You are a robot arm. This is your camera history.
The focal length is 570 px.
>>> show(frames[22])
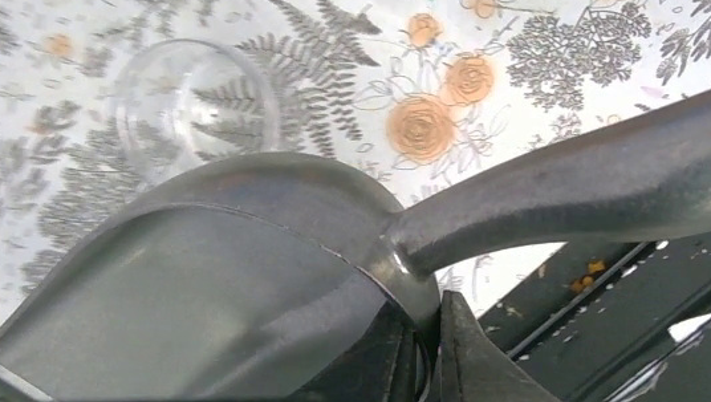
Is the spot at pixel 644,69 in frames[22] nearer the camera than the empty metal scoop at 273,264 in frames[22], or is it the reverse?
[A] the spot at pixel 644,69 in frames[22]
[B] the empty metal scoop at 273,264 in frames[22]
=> [B]
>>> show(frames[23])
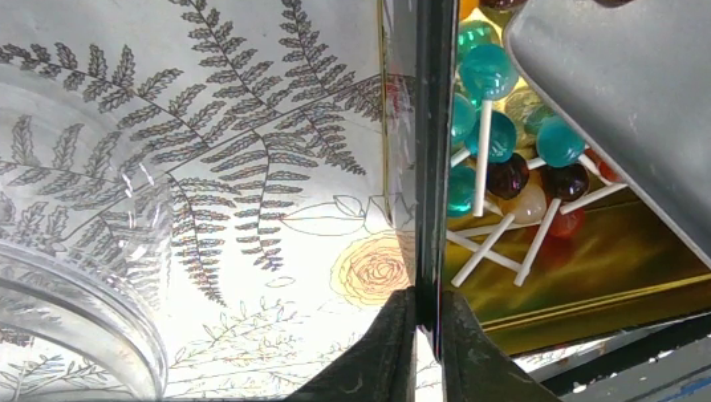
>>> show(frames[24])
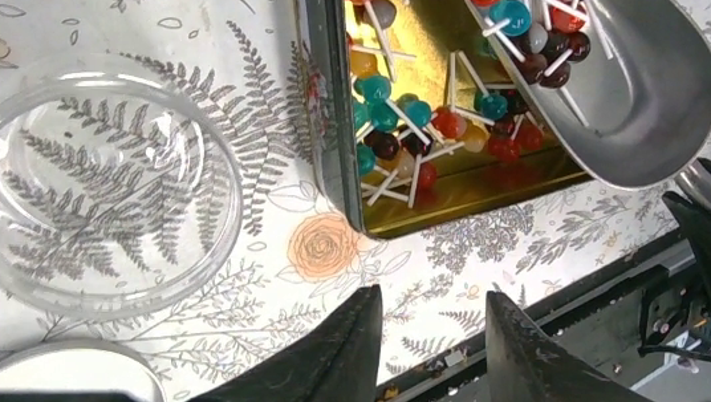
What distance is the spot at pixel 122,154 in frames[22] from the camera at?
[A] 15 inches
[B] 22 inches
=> [A]
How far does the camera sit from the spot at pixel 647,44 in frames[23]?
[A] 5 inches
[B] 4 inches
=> [A]
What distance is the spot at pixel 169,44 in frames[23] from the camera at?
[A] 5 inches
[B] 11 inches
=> [A]
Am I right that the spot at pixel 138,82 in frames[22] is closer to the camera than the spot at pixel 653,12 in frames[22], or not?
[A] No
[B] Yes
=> [A]
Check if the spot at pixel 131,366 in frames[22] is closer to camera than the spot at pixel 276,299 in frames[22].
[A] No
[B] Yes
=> [A]
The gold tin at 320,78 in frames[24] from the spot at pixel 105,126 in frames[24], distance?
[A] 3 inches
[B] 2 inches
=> [A]
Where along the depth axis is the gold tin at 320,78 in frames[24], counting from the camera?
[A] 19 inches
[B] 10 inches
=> [B]
